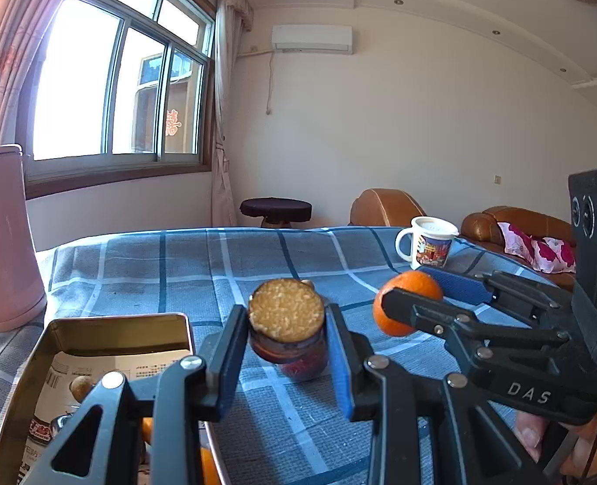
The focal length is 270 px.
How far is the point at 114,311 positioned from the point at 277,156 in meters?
2.437

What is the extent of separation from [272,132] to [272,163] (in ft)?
1.046

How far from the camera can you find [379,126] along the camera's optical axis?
2.315 metres

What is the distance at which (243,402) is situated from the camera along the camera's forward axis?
0.620 ft

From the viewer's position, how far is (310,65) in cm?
222.1

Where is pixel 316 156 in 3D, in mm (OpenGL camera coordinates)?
(175, 827, -2486)

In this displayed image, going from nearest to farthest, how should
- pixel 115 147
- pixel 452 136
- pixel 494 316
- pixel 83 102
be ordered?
pixel 494 316, pixel 83 102, pixel 115 147, pixel 452 136

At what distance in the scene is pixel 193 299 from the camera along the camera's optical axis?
33.5 cm

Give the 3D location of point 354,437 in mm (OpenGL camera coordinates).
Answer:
(45, -147, -160)

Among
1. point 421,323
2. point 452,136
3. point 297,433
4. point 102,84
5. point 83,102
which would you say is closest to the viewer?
point 421,323

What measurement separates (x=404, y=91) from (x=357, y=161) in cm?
89.1

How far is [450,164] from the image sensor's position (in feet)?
7.578

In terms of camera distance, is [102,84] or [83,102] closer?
[83,102]

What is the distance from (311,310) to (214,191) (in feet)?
8.071

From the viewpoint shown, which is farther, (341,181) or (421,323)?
(341,181)

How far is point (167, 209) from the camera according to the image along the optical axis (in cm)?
172.9

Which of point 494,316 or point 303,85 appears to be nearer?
point 494,316

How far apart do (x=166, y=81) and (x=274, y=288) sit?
199.5cm

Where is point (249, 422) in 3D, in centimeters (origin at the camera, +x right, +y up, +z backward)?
(-3.6, -13.9, -16.9)

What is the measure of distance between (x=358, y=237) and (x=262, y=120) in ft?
7.547

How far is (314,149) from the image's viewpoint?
246.8 centimetres

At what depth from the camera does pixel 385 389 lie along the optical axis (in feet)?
0.216

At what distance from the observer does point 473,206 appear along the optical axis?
2.386m
